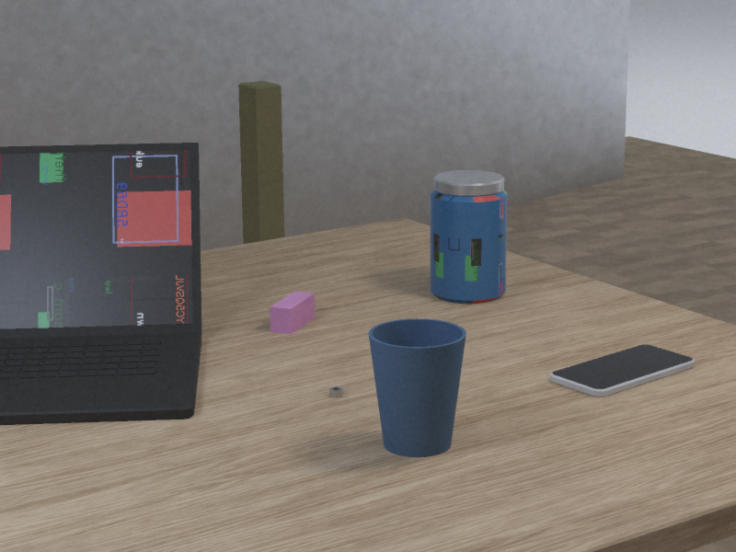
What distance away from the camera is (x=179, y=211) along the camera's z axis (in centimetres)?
167.8

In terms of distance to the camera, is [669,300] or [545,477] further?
[669,300]

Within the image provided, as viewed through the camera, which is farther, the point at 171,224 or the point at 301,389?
the point at 171,224

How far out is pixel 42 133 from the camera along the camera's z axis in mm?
4706

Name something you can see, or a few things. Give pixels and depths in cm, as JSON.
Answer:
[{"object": "cup", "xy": [417, 383], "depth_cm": 131.1}, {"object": "jar", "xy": [467, 236], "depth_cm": 175.6}]

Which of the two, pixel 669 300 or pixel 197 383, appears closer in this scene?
pixel 197 383

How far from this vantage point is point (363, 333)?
1679 mm

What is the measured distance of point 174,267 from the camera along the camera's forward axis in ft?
5.454

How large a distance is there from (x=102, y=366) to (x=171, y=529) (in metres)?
0.370

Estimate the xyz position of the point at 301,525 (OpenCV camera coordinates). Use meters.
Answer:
(-0.051, 0.193, 1.206)

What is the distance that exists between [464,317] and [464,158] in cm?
445.6

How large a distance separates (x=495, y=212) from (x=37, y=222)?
1.656 ft

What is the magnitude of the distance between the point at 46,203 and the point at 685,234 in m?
4.551

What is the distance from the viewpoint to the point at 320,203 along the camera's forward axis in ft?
18.427

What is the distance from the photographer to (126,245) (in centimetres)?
166.5

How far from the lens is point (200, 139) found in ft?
16.914

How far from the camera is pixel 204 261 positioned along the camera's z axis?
1.974 metres

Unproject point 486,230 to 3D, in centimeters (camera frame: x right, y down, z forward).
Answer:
(13.3, -5.1, 175.8)
